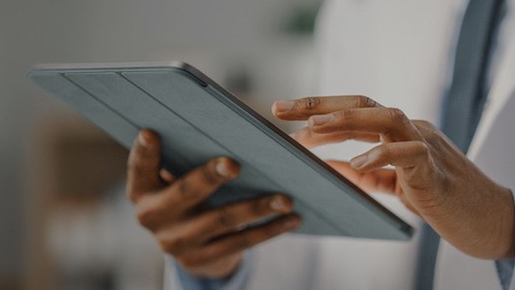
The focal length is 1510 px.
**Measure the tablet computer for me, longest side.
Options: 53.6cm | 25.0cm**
25.0cm

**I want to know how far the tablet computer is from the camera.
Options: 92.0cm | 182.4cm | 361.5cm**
92.0cm

